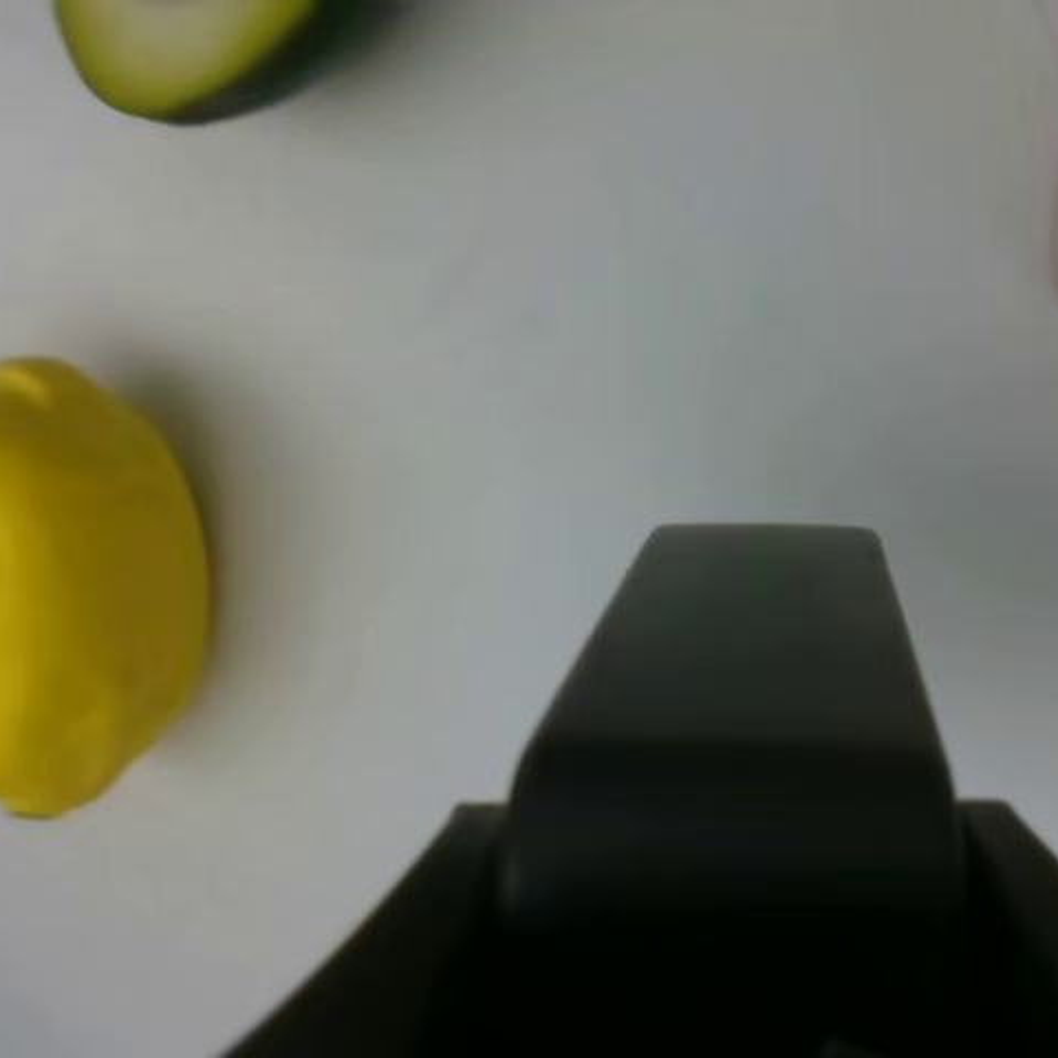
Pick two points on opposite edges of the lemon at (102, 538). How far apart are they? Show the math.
Physical span: about 7.6 cm
Opposite edges: (102, 389), (102, 792)
Span in the image = 792 - 389 = 403 px
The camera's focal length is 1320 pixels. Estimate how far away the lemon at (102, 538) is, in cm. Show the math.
Distance from the camera = focal length * physical span / span in the image = 1320 * 7.6 / 403 = 24.9 cm
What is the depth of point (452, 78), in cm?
26.1
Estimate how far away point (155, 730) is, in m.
0.262
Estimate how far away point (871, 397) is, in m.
0.253
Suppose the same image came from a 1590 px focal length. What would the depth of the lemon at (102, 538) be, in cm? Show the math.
Distance from the camera = focal length * physical span / span in the image = 1590 * 7.6 / 403 = 30.0 cm
